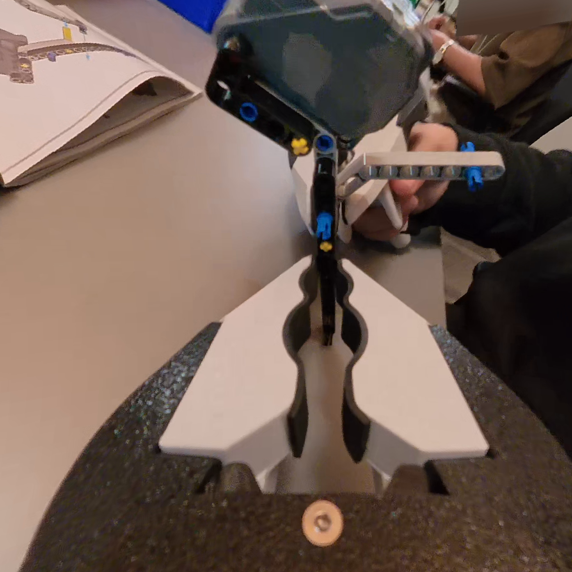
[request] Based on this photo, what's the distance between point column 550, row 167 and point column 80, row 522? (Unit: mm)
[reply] approximately 390 millimetres
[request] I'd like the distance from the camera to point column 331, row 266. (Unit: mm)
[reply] approximately 134 millimetres
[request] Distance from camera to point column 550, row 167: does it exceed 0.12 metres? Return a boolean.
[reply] true
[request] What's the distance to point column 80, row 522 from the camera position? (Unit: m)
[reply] approximately 0.057 metres
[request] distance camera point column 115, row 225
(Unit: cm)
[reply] approximately 19.8 centimetres
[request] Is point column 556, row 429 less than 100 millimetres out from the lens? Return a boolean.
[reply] false
